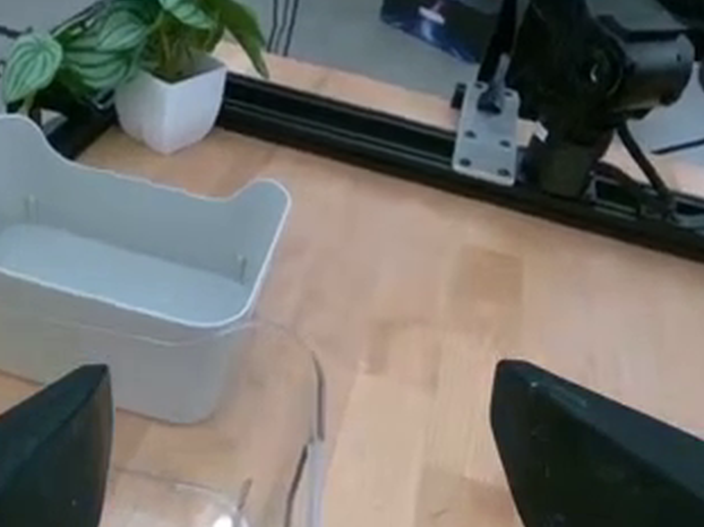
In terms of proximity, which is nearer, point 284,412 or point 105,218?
point 284,412

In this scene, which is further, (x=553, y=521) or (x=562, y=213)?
(x=562, y=213)

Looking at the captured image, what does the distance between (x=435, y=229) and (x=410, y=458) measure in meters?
0.22

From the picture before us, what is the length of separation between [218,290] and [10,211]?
0.15 meters

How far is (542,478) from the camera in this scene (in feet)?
0.32

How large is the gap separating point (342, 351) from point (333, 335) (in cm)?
1.4

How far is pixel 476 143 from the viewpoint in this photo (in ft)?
2.15

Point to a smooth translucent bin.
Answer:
(102,286)

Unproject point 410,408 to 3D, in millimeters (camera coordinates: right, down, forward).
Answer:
(32, 82, 429)

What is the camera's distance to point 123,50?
50.6cm

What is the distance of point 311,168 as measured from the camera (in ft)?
2.00

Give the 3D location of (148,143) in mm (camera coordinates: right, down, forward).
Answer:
(-165, -98, 578)

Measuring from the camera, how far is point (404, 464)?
0.40m

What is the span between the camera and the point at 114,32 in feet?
1.65

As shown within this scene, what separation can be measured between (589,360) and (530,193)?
168 mm

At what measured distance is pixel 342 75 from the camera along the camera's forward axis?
2.472ft

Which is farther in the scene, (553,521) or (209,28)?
(209,28)

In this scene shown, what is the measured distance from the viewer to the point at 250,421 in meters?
0.39
